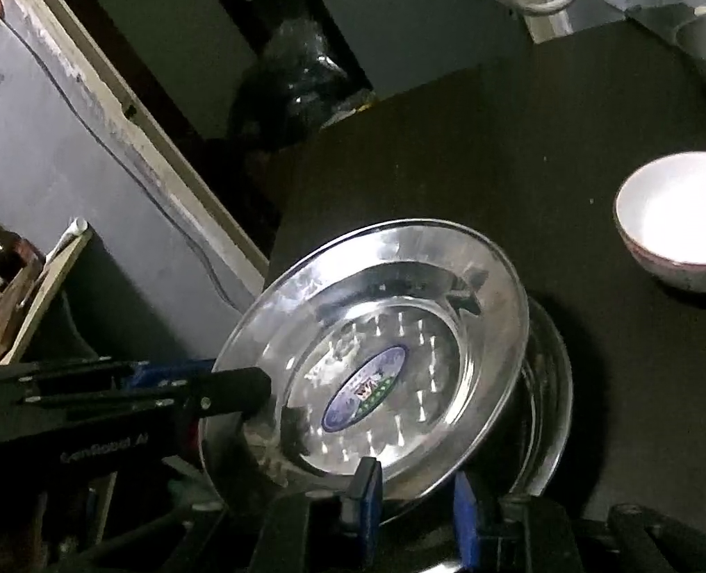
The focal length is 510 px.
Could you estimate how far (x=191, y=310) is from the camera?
3.796 feet

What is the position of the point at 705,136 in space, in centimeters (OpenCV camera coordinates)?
(23.4, -11.1, 28.2)

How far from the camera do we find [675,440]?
173 mm

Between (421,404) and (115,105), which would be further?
(115,105)

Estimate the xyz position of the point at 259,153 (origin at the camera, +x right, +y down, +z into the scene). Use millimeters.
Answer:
(-341, -481, 1803)

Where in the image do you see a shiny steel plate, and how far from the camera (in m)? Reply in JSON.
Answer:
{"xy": [382, 313], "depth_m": 0.227}

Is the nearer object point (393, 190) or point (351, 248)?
point (351, 248)

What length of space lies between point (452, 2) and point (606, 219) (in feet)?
3.147

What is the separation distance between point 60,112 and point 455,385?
96.8 cm

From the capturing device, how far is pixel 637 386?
0.199 metres

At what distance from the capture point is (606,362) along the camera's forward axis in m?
0.216

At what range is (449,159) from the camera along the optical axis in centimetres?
41.3

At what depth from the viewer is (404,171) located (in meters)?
0.436

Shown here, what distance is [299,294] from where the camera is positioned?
247 millimetres

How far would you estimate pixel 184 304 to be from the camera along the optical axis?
1.145 meters

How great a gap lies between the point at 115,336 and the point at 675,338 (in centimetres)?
125.6

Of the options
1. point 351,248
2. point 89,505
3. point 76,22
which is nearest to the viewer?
point 351,248

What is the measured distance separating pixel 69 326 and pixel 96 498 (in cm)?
39.4
